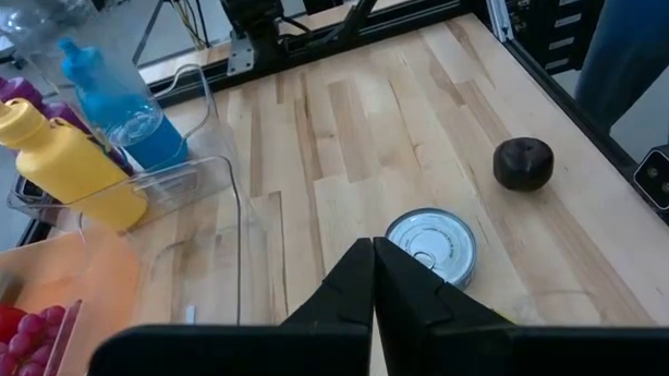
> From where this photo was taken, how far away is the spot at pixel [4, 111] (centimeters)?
approx. 35.9 cm
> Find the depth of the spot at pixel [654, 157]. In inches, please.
approx. 12.0 in
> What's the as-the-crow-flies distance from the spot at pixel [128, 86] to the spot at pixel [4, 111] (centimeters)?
approx. 12.2 cm
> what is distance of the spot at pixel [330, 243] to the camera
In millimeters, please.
approx. 388 mm
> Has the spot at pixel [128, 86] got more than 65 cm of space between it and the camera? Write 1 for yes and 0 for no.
0
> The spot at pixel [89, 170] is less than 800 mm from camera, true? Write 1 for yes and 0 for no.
1
